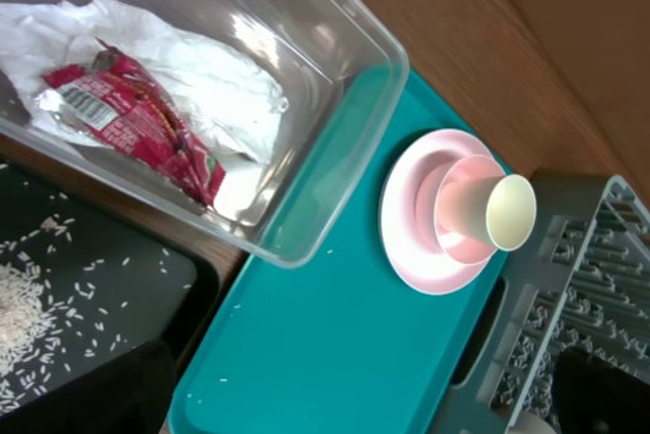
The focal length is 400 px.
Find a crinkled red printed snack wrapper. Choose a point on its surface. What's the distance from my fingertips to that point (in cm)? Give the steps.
Where the fingertips would meet: at (362, 362), depth: about 9.5 cm
Crinkled red printed snack wrapper: at (121, 104), depth: about 24.8 cm
Forward = object depth - fingertip depth = 24.8 - 9.5 = 15.3 cm
Right of the fingertips: about -15.3 cm
Down from the fingertips: about -10.7 cm
Distance = sqrt(forward^2 + right^2 + down^2) = sqrt(15.3^2 + (-15.3)^2 + (-10.7)^2) = 24.1 cm
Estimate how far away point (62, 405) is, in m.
0.062
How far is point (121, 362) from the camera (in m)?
0.077
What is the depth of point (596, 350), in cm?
65.9
